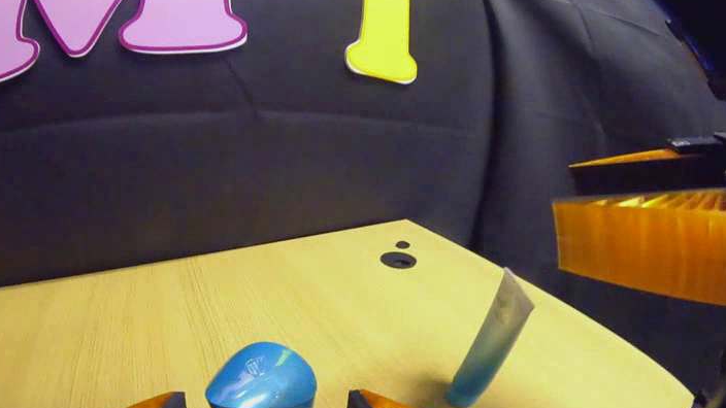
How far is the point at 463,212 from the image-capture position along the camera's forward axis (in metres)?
0.782

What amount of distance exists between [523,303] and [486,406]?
0.439 ft

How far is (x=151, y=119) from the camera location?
324 millimetres

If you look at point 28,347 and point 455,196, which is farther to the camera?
point 455,196

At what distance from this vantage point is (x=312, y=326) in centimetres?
32.8

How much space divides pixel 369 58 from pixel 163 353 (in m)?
0.530

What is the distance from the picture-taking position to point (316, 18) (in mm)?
401

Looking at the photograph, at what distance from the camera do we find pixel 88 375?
18.3cm

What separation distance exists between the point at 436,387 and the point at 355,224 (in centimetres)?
39.1

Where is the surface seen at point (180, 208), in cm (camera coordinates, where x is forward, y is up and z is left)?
(39.6, -0.2, 24.3)

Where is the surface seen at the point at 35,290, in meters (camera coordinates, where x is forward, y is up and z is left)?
(0.274, -0.124, 0.448)

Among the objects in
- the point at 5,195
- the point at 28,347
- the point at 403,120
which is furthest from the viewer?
the point at 403,120

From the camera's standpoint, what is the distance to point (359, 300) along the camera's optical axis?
1.275 ft

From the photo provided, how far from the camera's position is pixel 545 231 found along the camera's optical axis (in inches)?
28.22

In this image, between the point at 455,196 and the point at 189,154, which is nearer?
the point at 189,154

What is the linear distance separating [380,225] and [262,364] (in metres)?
0.551

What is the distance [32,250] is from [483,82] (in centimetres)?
90.5

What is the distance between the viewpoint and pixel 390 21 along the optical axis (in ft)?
1.560

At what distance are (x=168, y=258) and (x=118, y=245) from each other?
0.081 meters

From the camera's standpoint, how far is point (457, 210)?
0.768m

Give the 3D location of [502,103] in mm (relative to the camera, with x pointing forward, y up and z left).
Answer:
(716, 277, -350)

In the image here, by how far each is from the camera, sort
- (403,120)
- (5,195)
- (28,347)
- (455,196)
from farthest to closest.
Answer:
(455,196), (403,120), (5,195), (28,347)

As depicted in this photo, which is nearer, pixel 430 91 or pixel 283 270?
pixel 283 270
